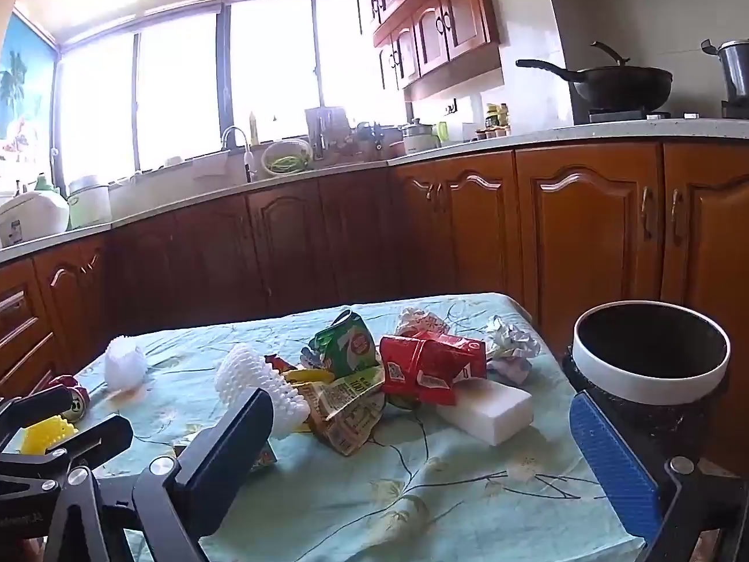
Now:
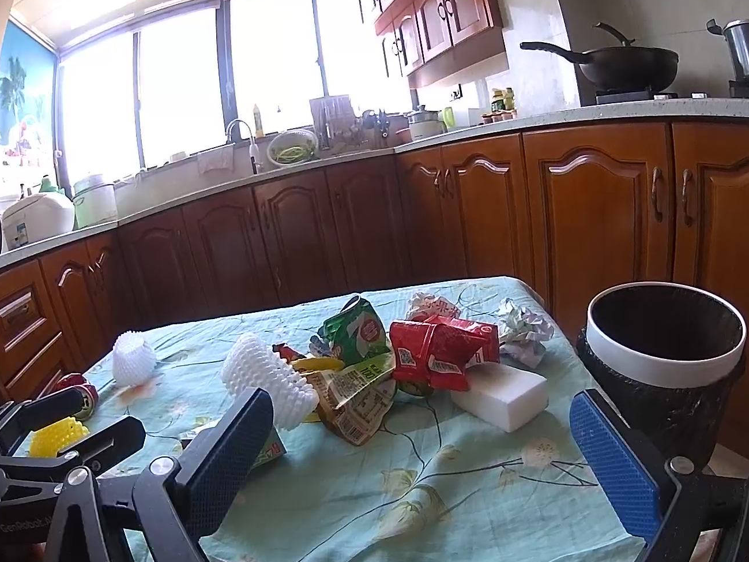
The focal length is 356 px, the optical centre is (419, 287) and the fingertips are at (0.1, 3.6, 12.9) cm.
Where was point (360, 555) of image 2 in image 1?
[349, 561]
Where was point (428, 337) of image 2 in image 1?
[417, 352]
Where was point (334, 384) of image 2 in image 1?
[325, 396]
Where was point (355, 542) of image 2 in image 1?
[344, 548]
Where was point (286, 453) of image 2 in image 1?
[276, 461]
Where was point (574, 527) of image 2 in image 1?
[557, 538]
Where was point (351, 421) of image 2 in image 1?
[340, 432]
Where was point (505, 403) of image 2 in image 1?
[491, 418]
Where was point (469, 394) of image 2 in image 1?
[456, 409]
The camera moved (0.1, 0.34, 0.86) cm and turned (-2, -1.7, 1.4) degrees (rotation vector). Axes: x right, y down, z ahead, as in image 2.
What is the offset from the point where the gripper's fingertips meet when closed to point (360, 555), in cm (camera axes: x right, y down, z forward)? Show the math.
Same point in image 1: (349, 561)
Lens distortion: too large to triangulate
Depth ≈ 16.3 cm
Right of the camera ≈ -3.5 cm
Down from the camera ≈ 15.7 cm
From the fingertips = (right, down, depth) - fingertips = (-3.5, 15.7, 16.3) - (0.1, 3.6, 12.9) = (-3.6, 12.1, 3.4) cm
Would the fingertips close on that exact spot? no
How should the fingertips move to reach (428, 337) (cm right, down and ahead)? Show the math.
Same point in image 1: (417, 352)
Lens distortion: small
With the camera's turn undone = (417, 352) rotated by (2, 1.7, -1.4) degrees = (429, 339)
Disparity in y = 339 - 337 = 2 px, too small to triangulate
Depth ≈ 29.6 cm
Right of the camera = (x - centre x) × depth / focal length = (428 - 419) × 29.6 / 356 = 0.7 cm
Down from the camera = (y - centre y) × depth / focal length = (337 - 287) × 29.6 / 356 = 4.2 cm
From the fingertips = (right, down, depth) - fingertips = (0.7, 4.2, 29.6) - (0.1, 3.6, 12.9) = (0.6, 0.6, 16.7) cm
Would the fingertips close on that exact spot? no
